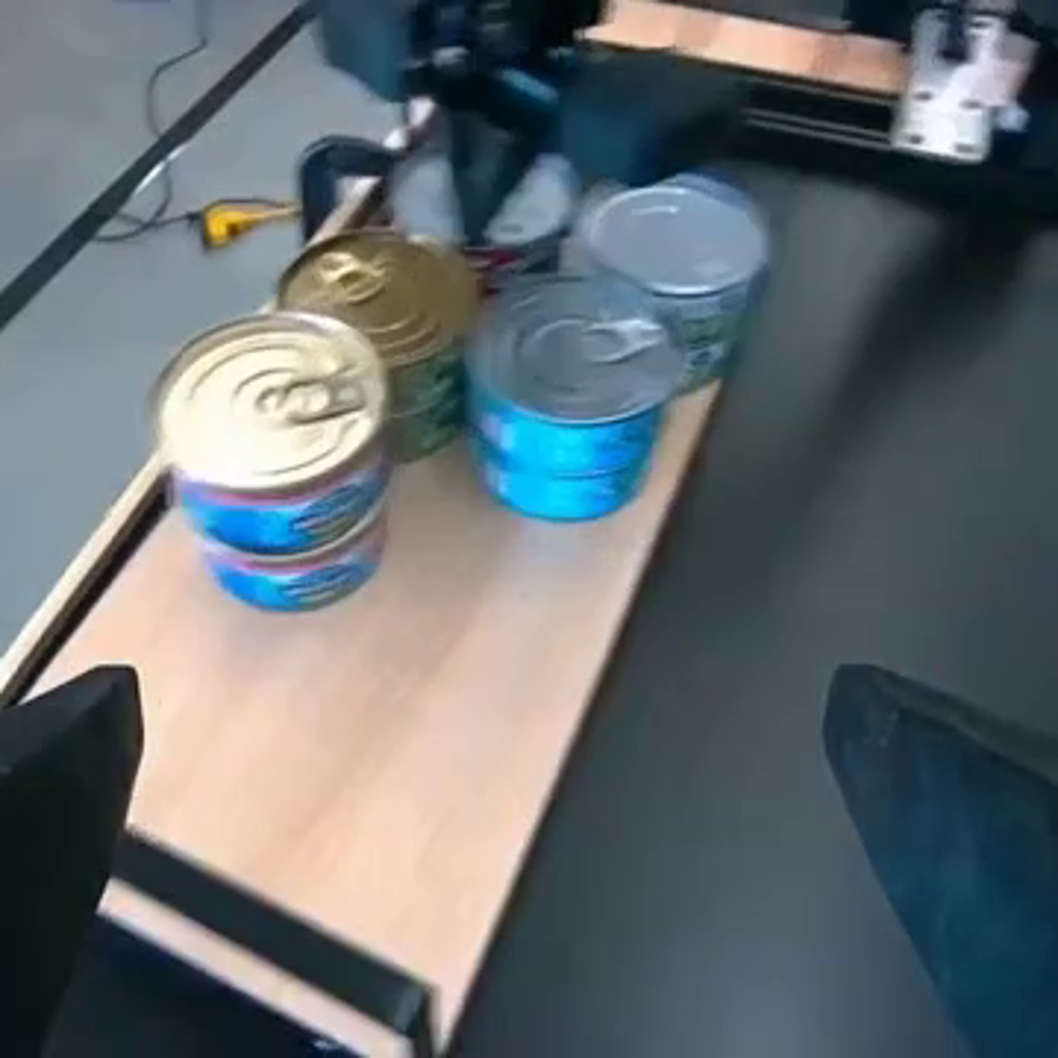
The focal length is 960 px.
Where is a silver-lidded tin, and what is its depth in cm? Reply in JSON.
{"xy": [521, 245], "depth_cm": 41.8}
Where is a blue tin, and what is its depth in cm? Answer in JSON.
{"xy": [280, 583], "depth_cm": 36.9}
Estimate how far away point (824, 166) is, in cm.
61.2
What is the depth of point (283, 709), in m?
0.36
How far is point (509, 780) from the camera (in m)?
0.34
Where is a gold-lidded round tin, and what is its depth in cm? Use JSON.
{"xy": [389, 280], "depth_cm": 40.6}
